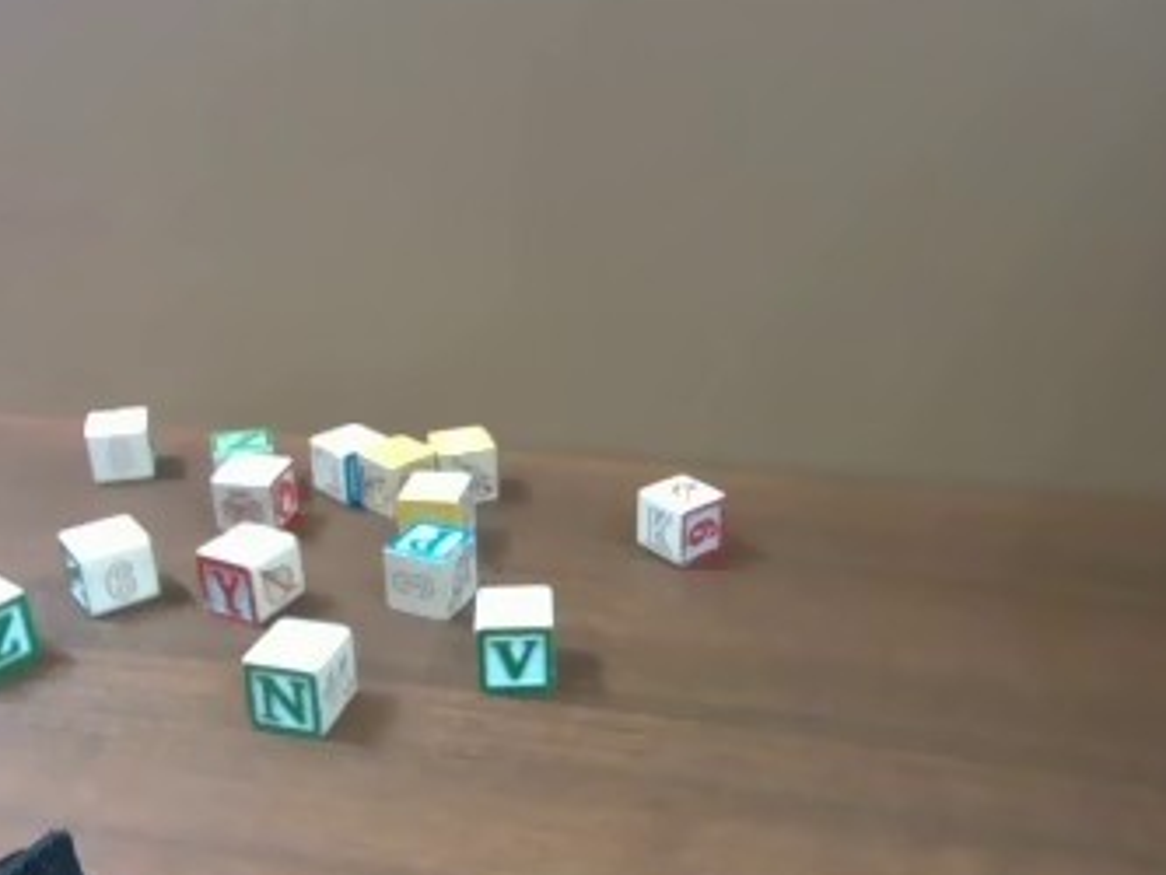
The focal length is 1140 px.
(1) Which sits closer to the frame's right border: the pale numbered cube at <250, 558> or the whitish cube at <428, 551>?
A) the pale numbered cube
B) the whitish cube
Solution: B)
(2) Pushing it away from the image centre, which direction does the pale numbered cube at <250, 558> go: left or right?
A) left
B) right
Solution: A)
